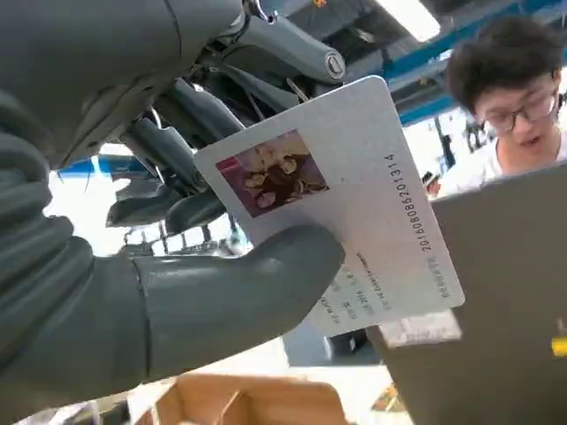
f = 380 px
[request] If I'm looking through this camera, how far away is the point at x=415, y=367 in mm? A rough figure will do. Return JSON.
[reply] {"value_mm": 330}
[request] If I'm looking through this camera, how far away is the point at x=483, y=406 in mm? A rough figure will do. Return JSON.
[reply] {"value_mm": 317}
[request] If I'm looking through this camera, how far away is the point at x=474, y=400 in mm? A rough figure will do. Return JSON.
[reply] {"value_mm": 318}
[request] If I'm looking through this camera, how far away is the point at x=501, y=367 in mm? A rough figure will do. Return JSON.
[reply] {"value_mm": 295}
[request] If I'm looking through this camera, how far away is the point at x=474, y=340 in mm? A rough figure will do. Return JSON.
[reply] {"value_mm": 296}
